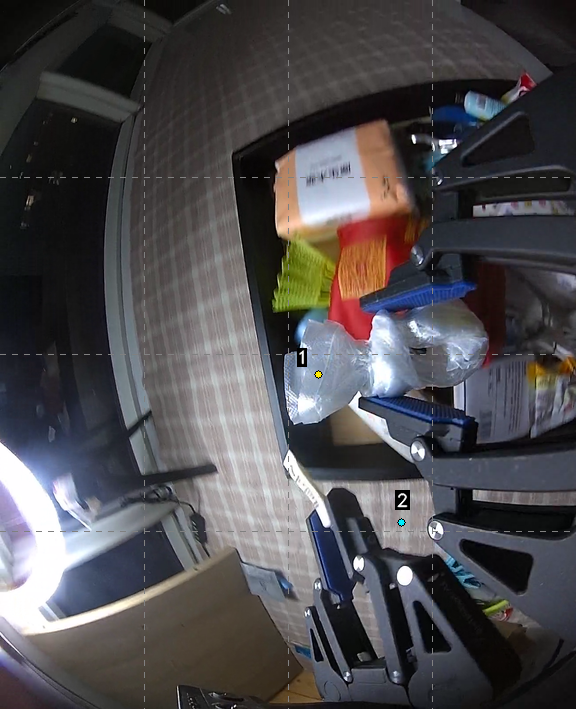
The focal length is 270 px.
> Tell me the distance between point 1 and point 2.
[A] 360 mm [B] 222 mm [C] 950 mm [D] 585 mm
[B] 222 mm
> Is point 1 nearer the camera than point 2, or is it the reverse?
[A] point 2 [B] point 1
[B] point 1
